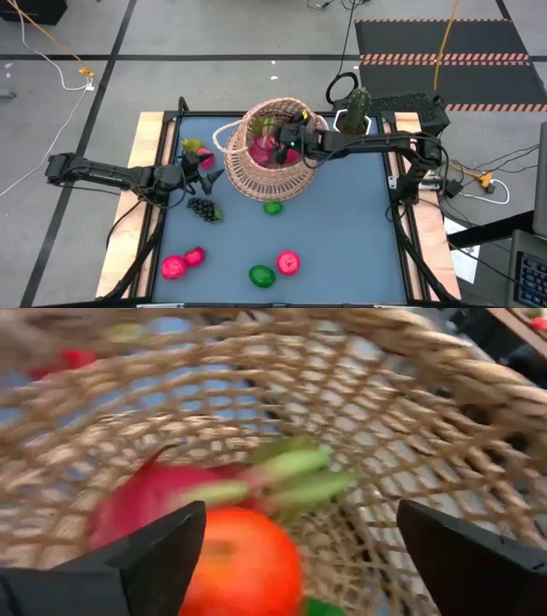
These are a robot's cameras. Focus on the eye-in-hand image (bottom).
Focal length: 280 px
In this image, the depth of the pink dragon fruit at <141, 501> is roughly 18.1 cm.
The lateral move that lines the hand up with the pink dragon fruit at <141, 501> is 9.8 cm left.
